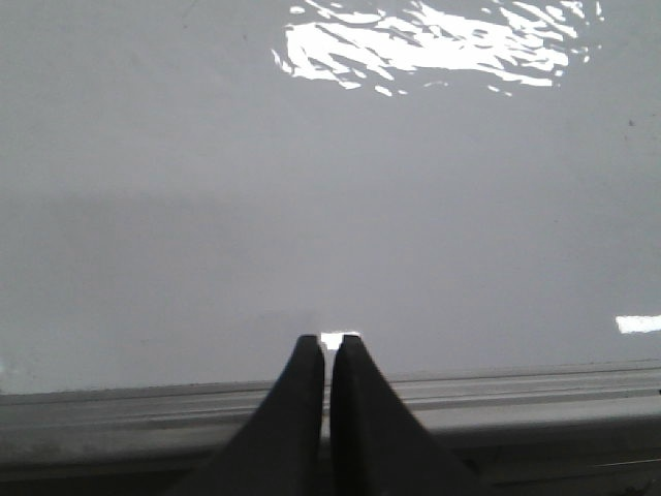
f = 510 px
Query: The spot at (x=496, y=301) and the spot at (x=387, y=456): which of them is farther from the lens?
Result: the spot at (x=496, y=301)
Query: Hey, which is nearer the camera, the spot at (x=266, y=464) or the spot at (x=633, y=278)?
Result: the spot at (x=266, y=464)
Query: What's the length of the vector from the spot at (x=266, y=464) to the spot at (x=496, y=301)?
Result: 121 millimetres
